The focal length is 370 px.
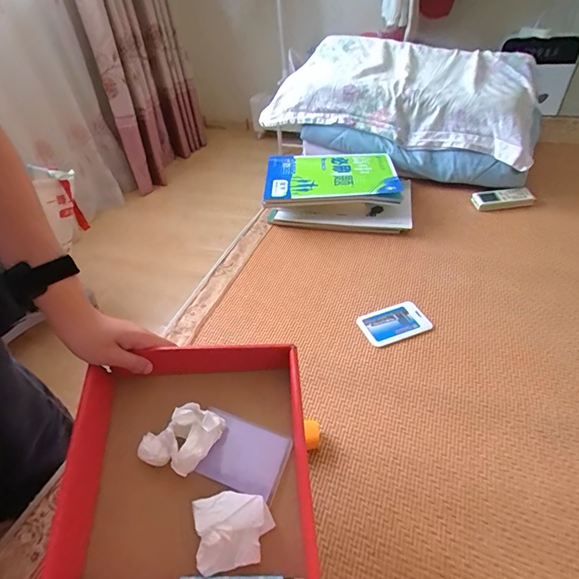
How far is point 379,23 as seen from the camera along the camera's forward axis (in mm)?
1708

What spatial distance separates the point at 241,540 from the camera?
0.328 meters

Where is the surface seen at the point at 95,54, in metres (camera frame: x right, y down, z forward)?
(-0.853, -1.031, 1.639)

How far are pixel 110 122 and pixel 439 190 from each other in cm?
160.8

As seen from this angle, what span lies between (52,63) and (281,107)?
1.143 meters

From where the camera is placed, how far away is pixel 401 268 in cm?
71.3

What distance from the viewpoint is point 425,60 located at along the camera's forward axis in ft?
3.271

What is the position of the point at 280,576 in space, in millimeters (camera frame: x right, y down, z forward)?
(-7, 247, 321)

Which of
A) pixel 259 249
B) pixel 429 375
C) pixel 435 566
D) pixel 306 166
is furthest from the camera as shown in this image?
pixel 306 166

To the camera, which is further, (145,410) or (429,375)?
(429,375)

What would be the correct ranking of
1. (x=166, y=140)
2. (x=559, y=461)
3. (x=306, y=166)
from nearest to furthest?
(x=559, y=461) → (x=306, y=166) → (x=166, y=140)

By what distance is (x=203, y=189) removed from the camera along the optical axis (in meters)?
2.134

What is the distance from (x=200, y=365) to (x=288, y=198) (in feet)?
1.601

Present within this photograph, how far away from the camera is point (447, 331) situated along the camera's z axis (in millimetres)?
600

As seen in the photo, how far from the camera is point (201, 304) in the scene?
0.661m

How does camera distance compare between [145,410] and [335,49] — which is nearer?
[145,410]

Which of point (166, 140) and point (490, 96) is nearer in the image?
point (490, 96)

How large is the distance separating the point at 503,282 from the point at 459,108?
16.51 inches

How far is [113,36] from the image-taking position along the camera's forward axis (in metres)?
1.636

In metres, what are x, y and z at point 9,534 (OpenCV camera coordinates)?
(-0.308, 0.269, 0.410)

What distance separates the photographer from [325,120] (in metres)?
0.956

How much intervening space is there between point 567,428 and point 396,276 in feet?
1.107

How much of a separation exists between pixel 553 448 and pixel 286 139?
6.320 ft
